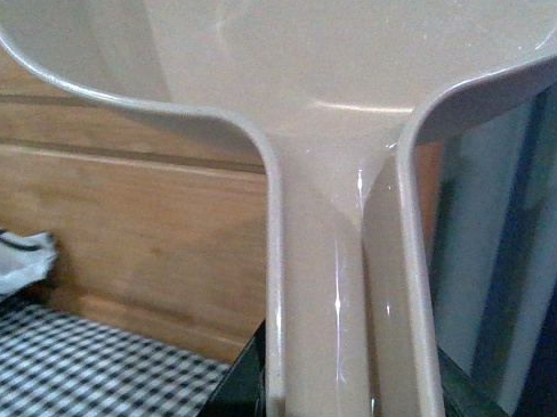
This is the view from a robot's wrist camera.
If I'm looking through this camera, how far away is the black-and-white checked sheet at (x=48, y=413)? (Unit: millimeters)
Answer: around 512 mm
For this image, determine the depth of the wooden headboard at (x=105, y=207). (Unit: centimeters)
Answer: around 66.8 cm
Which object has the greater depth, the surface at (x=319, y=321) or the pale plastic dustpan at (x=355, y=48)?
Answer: the pale plastic dustpan at (x=355, y=48)
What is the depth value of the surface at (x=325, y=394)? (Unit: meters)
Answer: around 0.081 m
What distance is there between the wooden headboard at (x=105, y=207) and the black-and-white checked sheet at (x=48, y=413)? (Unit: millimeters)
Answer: around 281 mm
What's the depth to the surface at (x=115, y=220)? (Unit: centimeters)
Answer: around 66.8 cm
